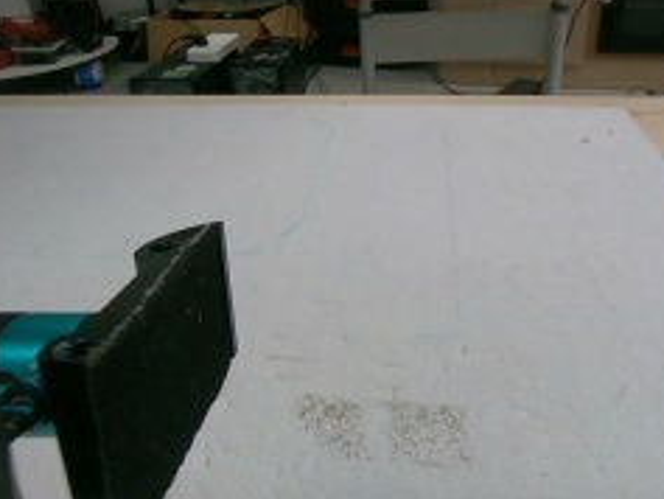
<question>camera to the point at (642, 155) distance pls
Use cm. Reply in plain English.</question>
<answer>Along the camera's viewing axis, the point at (642, 155) is 33.8 cm out.</answer>
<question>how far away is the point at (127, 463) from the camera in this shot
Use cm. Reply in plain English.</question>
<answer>From where the picture was taken, the point at (127, 463) is about 7.3 cm away.</answer>
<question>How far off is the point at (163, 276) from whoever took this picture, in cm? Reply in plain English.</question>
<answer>In camera coordinates, the point at (163, 276) has a depth of 8.4 cm.</answer>
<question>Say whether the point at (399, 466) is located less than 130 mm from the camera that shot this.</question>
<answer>nope</answer>
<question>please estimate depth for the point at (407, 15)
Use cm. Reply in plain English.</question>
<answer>The distance from the camera to the point at (407, 15) is 171.6 cm.</answer>
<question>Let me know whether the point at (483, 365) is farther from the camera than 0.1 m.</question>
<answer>yep</answer>
